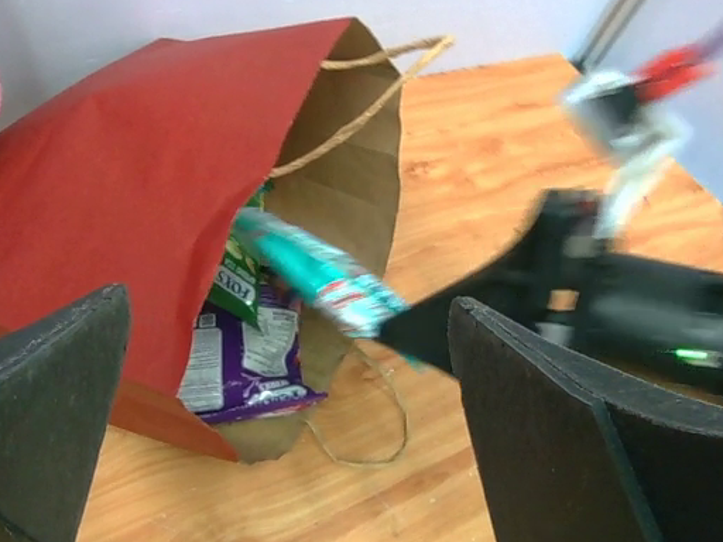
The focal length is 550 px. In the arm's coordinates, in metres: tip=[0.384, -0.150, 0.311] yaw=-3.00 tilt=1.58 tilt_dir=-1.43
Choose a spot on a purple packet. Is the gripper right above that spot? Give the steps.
Purple packet: at (245, 374)
Where the gripper would land: (227, 540)
Offset right in the picture: about 0.001 m
Offset up in the picture: about 0.100 m
Picture right, in the arm's axes = (cos(yaw), sin(yaw)) = (cos(-3.00), sin(-3.00)) = (-0.990, -0.141)
Picture up, in the arm's axes = (-sin(yaw), cos(yaw)) = (0.141, -0.990)
Move = offset right * picture right + offset up * picture up = 0.001 * (-0.990, -0.141) + 0.100 * (0.141, -0.990) = (0.013, -0.099) m
New position = tip + move = (0.384, -0.150) + (0.013, -0.099) = (0.397, -0.249) m
Length of the move = sqrt(0.013^2 + (-0.099)^2) = 0.100 m
Lined up (within 0.02 m)? 0.100 >= 0.02, so no
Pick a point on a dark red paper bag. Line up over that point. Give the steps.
Dark red paper bag: at (119, 184)
Where the gripper would land: (227, 540)
Offset right in the picture: about -0.083 m
Offset up in the picture: about 0.136 m
Picture right, in the arm's axes = (cos(yaw), sin(yaw)) = (cos(-3.00), sin(-3.00)) = (-0.990, -0.141)
Picture up, in the arm's axes = (-sin(yaw), cos(yaw)) = (0.141, -0.990)
Move = offset right * picture right + offset up * picture up = -0.083 * (-0.990, -0.141) + 0.136 * (0.141, -0.990) = (0.101, -0.123) m
New position = tip + move = (0.384, -0.150) + (0.101, -0.123) = (0.485, -0.273) m
Length of the move = sqrt(0.101^2 + (-0.123)^2) = 0.159 m
Lined up to begin with (within 0.02 m)? 0.159 >= 0.02, so no
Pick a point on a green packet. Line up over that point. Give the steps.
Green packet: at (235, 287)
Where the gripper would land: (227, 540)
Offset right in the picture: about -0.013 m
Offset up in the picture: about 0.165 m
Picture right, in the arm's axes = (cos(yaw), sin(yaw)) = (cos(-3.00), sin(-3.00)) = (-0.990, -0.141)
Picture up, in the arm's axes = (-sin(yaw), cos(yaw)) = (0.141, -0.990)
Move = offset right * picture right + offset up * picture up = -0.013 * (-0.990, -0.141) + 0.165 * (0.141, -0.990) = (0.036, -0.162) m
New position = tip + move = (0.384, -0.150) + (0.036, -0.162) = (0.420, -0.312) m
Length of the move = sqrt(0.036^2 + (-0.162)^2) = 0.166 m
Lined up to begin with (within 0.02 m)? 0.166 >= 0.02, so no
